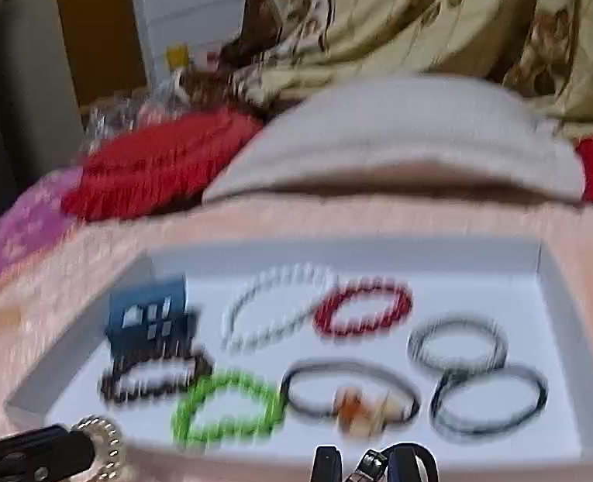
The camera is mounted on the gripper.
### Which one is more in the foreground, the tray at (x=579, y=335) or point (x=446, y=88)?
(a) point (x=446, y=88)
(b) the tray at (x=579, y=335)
b

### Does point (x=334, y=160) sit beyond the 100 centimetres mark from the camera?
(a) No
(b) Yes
a

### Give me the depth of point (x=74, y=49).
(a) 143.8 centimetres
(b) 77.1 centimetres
a

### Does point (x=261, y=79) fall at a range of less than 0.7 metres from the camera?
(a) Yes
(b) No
b

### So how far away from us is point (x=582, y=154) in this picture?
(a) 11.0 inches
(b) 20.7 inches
b

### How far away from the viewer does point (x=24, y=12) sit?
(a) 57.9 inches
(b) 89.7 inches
a

